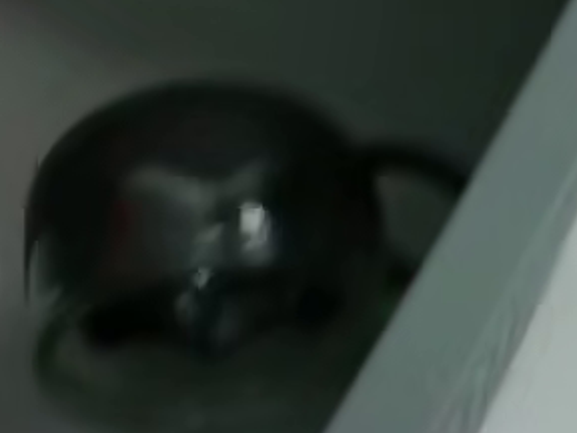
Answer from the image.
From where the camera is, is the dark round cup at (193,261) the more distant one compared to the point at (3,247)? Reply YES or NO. NO
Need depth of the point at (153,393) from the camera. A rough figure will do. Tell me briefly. From the lens, the point at (153,393) is about 11 inches away.
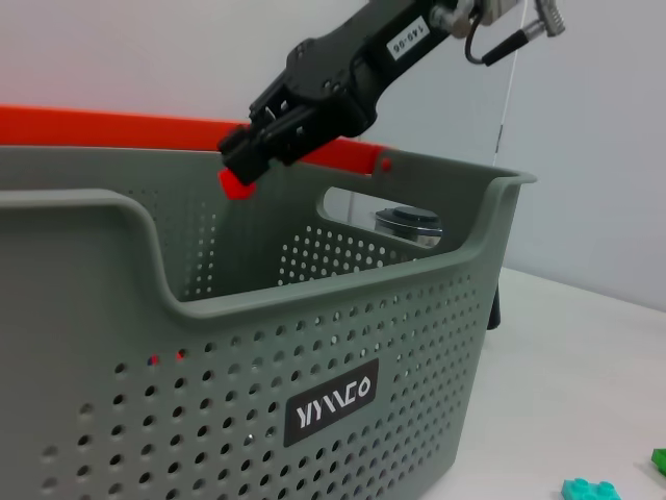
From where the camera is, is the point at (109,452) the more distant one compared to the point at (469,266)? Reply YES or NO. NO
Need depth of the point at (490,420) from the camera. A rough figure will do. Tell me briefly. From the lens, the point at (490,420) is about 19 inches away.
